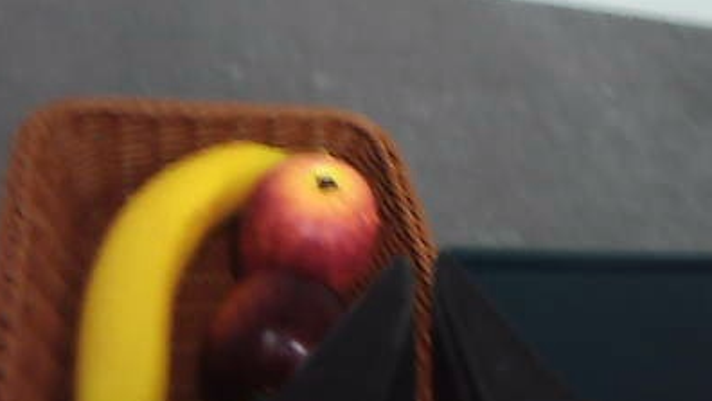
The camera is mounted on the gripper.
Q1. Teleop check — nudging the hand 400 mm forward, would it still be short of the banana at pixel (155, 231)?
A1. nope

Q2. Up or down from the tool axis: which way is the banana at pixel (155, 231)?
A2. down

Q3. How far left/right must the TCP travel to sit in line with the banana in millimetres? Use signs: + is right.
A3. -127

